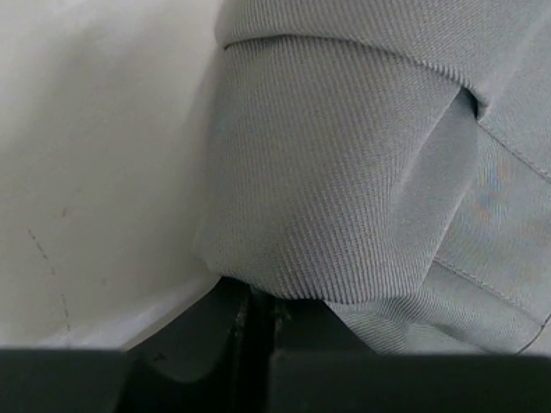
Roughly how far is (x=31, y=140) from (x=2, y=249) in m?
0.024

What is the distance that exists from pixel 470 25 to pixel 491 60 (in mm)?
15

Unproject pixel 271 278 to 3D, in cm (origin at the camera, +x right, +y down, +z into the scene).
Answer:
(-0.1, 1.4, 11.1)

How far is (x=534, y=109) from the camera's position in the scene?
6.86 inches

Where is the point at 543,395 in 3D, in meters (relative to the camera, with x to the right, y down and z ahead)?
(0.016, 0.011, 0.032)

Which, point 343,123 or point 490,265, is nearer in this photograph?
point 343,123

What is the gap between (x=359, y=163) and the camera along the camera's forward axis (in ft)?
0.386

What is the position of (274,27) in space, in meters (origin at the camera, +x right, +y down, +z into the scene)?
(0.000, -0.038, 0.116)

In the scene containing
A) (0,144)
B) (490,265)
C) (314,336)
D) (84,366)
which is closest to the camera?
(84,366)

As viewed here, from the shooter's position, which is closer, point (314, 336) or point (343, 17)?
point (314, 336)

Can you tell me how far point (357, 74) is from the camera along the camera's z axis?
0.117 metres

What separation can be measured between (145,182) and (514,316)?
15.9 cm

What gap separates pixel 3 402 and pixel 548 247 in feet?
0.717

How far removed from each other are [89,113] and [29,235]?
0.029m

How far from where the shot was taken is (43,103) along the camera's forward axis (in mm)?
107

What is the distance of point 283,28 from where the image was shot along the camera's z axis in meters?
0.116

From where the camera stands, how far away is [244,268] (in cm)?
11.5

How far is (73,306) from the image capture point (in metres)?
0.129

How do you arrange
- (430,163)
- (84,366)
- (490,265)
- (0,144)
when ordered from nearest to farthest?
(84,366) → (0,144) → (430,163) → (490,265)

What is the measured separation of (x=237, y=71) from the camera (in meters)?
0.121

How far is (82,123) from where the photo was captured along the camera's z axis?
0.112 metres

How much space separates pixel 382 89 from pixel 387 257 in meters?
0.037
